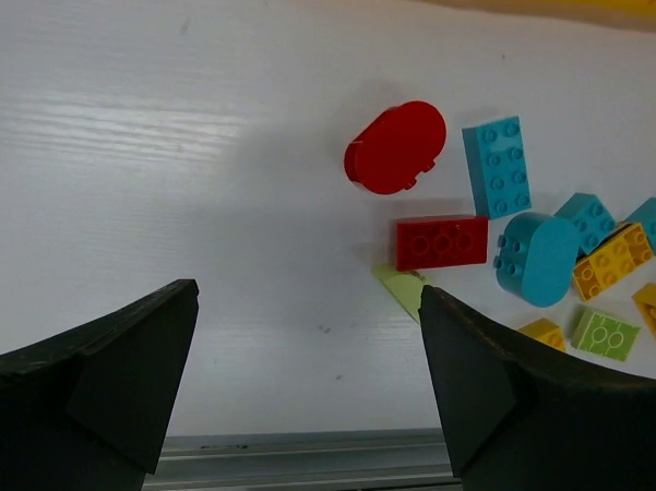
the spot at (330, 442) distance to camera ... 331 millimeters.
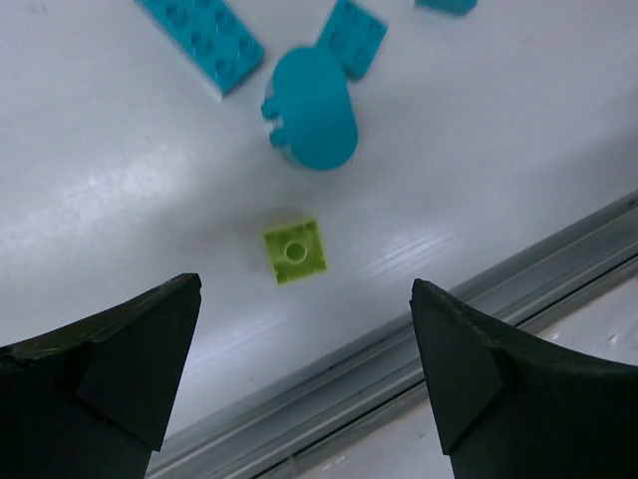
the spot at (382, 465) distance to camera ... 275 millimeters.
